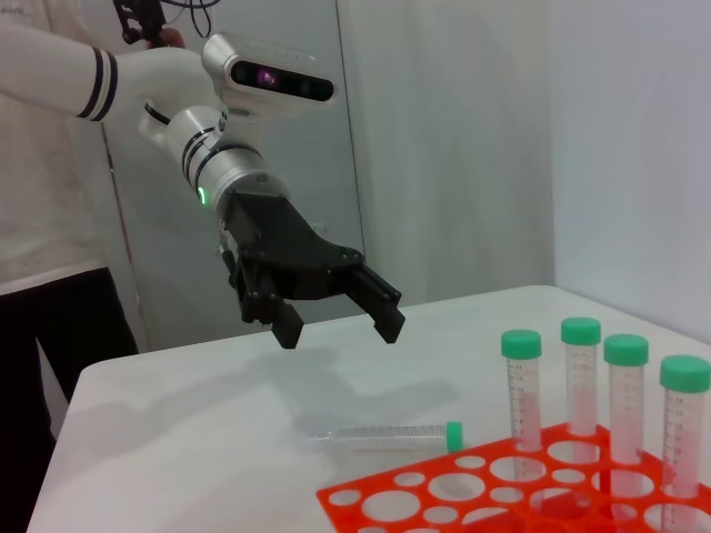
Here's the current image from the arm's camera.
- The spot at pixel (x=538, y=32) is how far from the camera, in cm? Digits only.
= 117.3
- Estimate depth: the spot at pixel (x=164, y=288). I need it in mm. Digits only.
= 2195
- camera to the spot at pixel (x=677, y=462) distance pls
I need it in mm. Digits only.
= 241
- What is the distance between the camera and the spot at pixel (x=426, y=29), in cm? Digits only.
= 159.2
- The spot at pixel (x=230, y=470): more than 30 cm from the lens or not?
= Yes
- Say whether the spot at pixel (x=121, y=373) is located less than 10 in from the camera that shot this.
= No
